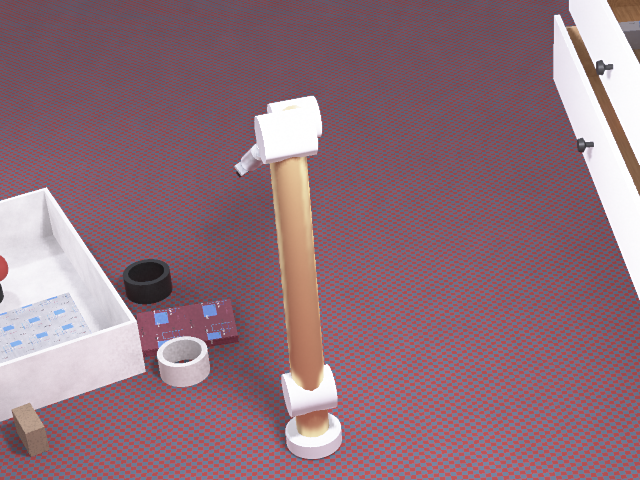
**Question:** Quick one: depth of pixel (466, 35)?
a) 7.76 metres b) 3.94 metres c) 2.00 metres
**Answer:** b)

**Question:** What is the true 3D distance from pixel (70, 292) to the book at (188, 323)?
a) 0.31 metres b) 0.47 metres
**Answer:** a)

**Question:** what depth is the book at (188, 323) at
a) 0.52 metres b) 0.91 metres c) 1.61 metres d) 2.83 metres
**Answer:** d)

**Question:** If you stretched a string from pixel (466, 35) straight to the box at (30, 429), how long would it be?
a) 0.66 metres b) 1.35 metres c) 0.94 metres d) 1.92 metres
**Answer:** d)

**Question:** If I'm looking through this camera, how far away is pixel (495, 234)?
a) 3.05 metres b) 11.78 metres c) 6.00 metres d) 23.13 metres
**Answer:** a)

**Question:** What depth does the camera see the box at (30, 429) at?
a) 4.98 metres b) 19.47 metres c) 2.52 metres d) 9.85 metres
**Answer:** c)

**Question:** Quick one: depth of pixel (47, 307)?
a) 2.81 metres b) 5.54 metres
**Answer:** a)

